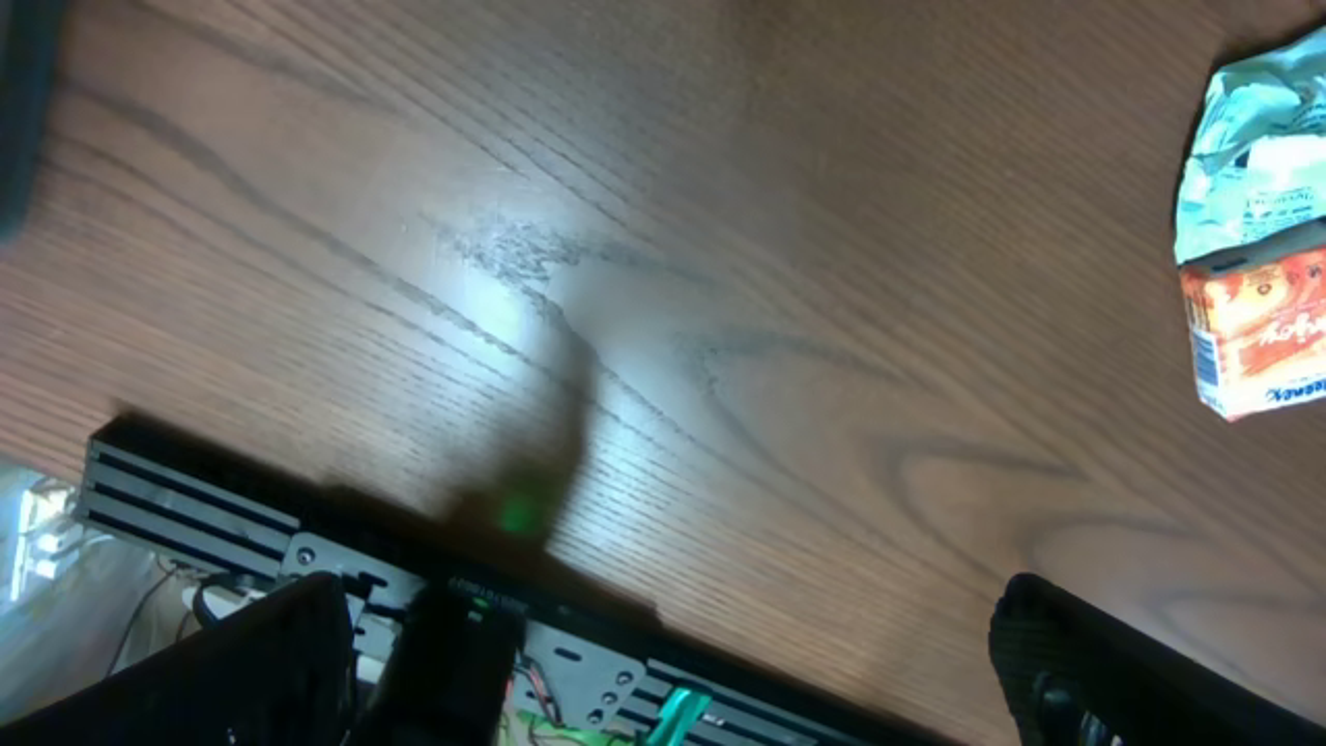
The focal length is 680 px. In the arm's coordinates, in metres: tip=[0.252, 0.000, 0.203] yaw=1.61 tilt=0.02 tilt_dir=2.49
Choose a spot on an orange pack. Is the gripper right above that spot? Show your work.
Orange pack: at (1254, 287)
Where the gripper would land: (661, 236)
Error right in the picture ≈ 0.243 m
Error up in the picture ≈ -0.012 m
Picture right, in the arm's axes = (cos(yaw), sin(yaw)) = (cos(1.61), sin(1.61)) = (-0.039, 0.999)
Picture up, in the arm's axes = (-sin(yaw), cos(yaw)) = (-0.999, -0.039)
Move = error right · picture right + error up · picture up = 0.243 · (-0.039, 0.999) + (-0.012) · (-0.999, -0.039) = (0.003, 0.243) m
Goal = tip + move = (0.252, 0.000) + (0.003, 0.243) = (0.255, 0.243) m
Length of the move = √(0.003² + 0.243²) = 0.243 m
Lined up (within 0.02 m)? 0.243 ≥ 0.02, so no
